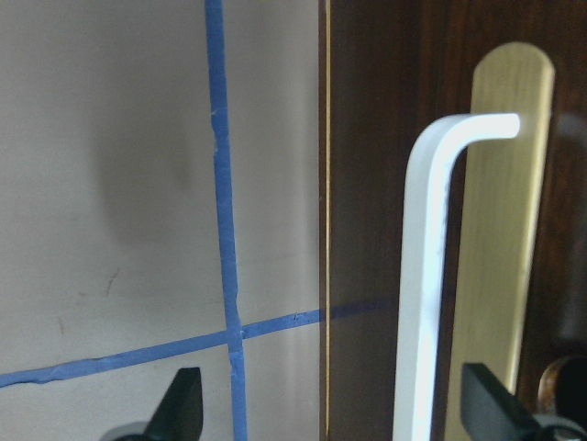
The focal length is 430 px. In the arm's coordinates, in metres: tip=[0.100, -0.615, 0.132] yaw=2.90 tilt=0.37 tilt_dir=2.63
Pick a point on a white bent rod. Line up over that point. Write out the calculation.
White bent rod: at (445, 138)
Where the gripper would land: (246, 271)
Error right in the image ≈ 0.023 m
Error up in the image ≈ 0.087 m
Image right, in the arm's axes = (cos(yaw), sin(yaw)) = (cos(2.90), sin(2.90)) = (-0.971, 0.239)
Image up, in the arm's axes = (-sin(yaw), cos(yaw)) = (-0.239, -0.971)
Move = error right × image right + error up × image up = 0.023 × (-0.971, 0.239) + 0.087 × (-0.239, -0.971) = (-0.043, -0.079) m
New position = tip + move = (0.100, -0.615) + (-0.043, -0.079) = (0.057, -0.694) m
Length of the move = √((-0.043)² + (-0.079)²) = 0.090 m
Lined up to begin with (within 0.02 m)? 0.090 ≥ 0.02, so no
